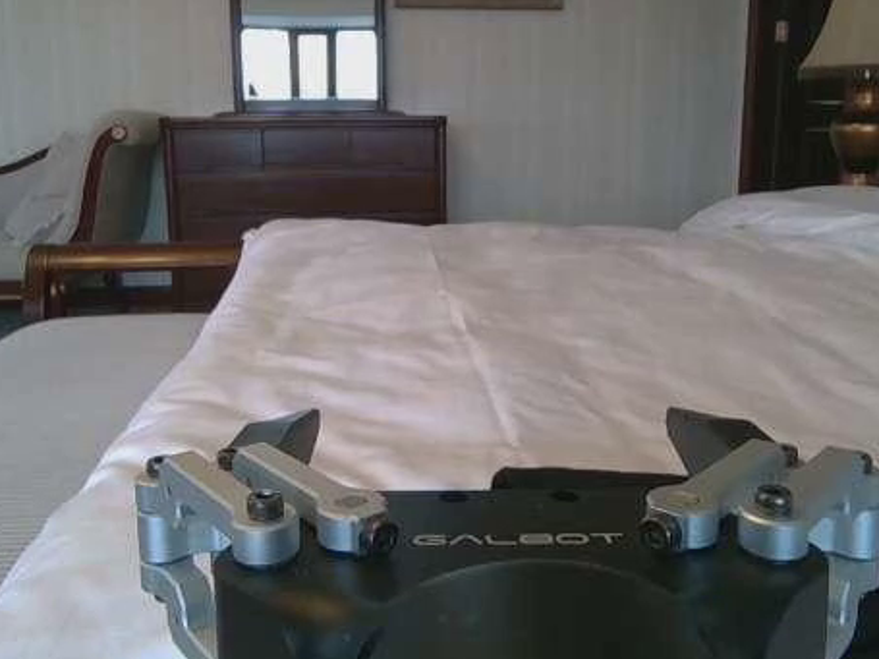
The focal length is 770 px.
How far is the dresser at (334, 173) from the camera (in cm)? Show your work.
Actual size ≈ 112.4 cm
Edge pixels: (166, 180), (444, 170)
Apparent size = sqrt((444 - 166)^2 + (180 - 170)^2) = 278 px
Depth = focal length * actual size / apparent size = 770 * 112.4 / 278 = 311.3 cm
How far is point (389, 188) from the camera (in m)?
3.18
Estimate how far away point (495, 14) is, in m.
3.60
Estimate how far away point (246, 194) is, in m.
3.10
